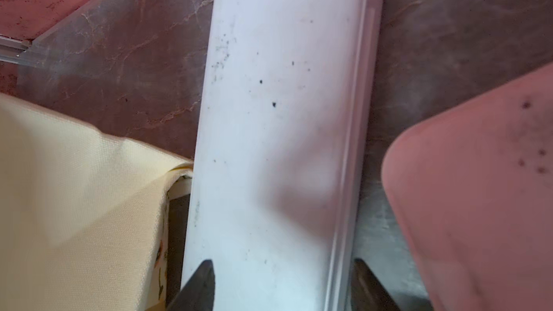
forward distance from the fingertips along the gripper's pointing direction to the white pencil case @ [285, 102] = 5 cm
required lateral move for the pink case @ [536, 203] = right
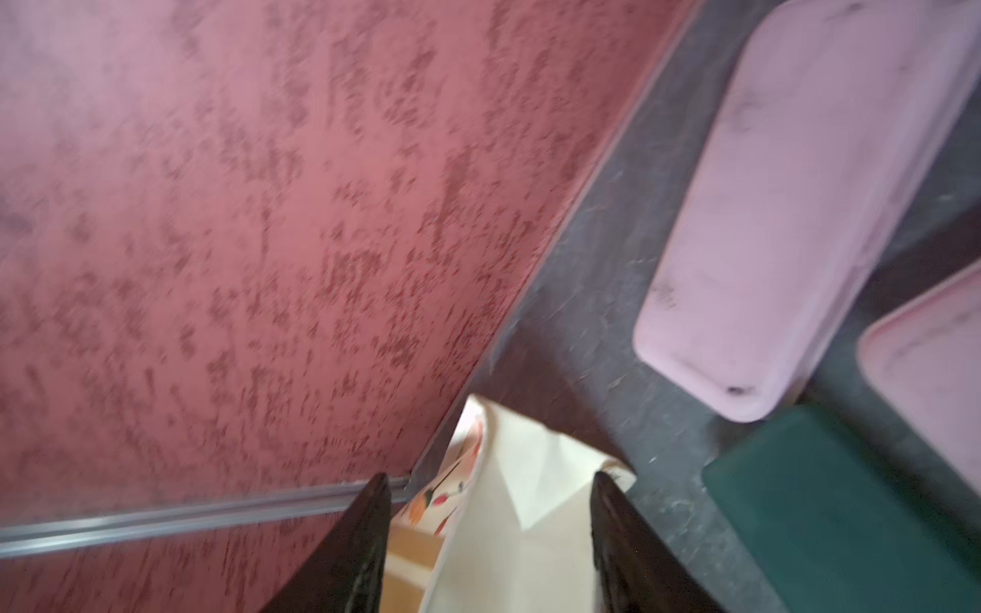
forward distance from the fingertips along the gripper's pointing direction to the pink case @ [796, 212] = 12 cm
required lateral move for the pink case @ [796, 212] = right
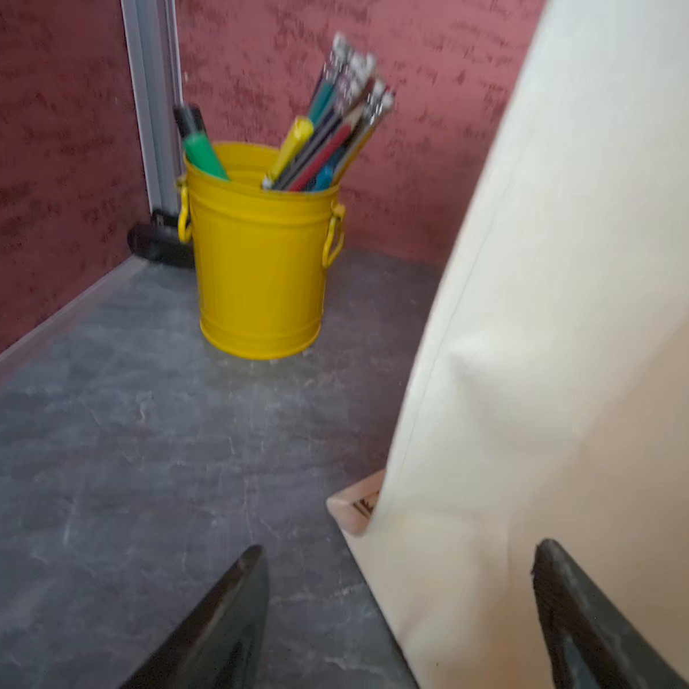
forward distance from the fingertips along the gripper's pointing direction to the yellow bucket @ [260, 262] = 18 cm
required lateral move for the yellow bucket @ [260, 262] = left
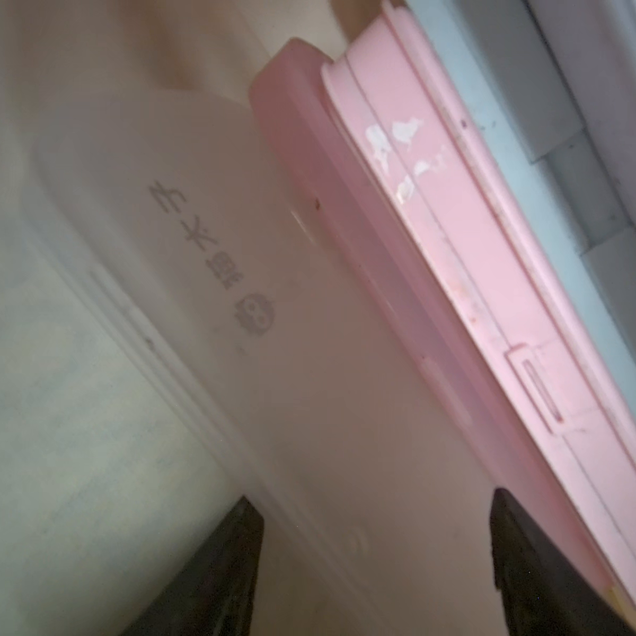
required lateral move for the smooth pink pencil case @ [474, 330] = right
